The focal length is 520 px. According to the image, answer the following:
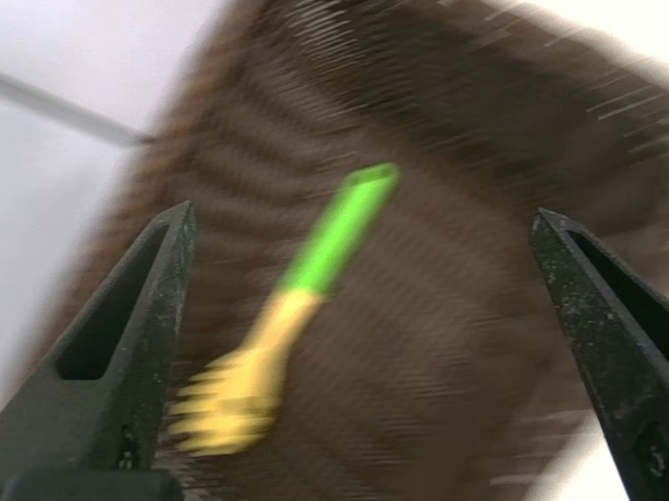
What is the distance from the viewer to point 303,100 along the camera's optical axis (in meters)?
0.261

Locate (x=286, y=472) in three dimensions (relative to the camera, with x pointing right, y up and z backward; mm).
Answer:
(-25, -118, -274)

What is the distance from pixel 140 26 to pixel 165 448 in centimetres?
28.9

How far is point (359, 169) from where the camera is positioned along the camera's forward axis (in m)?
0.281

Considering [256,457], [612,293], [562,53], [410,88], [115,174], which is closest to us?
[612,293]

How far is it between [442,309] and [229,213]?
119 millimetres

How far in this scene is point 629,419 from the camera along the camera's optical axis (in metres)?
0.089

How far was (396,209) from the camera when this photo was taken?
270 mm

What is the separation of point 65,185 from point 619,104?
0.331 m

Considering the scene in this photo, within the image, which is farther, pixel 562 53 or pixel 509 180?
pixel 509 180

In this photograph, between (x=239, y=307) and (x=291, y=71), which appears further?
(x=239, y=307)

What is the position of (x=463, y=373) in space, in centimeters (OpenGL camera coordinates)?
(6.2, -5.9, -24.9)

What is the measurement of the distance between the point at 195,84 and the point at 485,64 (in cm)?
11.8

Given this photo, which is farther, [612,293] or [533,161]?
[533,161]

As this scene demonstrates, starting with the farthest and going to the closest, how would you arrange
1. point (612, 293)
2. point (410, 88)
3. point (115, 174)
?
point (115, 174) > point (410, 88) > point (612, 293)

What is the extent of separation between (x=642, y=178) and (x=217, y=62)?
174 millimetres

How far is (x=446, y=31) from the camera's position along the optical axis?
0.636 feet

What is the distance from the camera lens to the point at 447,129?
0.243m

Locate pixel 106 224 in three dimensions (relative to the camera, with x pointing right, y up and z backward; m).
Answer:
(-0.099, 0.011, -0.221)

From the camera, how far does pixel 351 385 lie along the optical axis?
267mm

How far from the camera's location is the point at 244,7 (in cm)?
20.9

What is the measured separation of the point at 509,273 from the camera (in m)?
0.250

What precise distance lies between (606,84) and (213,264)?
19.9 centimetres
